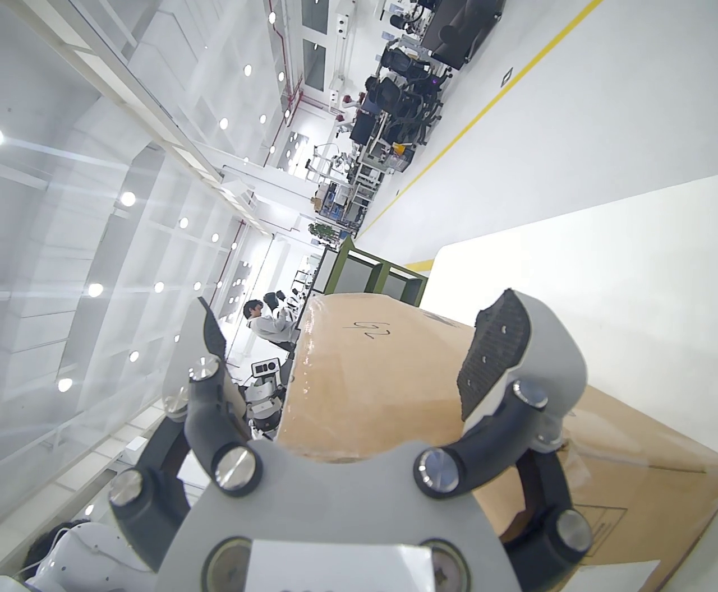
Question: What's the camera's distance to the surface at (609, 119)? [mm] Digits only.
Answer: 963

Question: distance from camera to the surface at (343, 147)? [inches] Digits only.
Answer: 218.1

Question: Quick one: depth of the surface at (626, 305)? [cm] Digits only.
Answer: 22.4

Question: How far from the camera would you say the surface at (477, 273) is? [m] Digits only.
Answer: 0.485

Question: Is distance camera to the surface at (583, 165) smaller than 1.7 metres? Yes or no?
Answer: Yes

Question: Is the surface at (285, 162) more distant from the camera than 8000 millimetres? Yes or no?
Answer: No

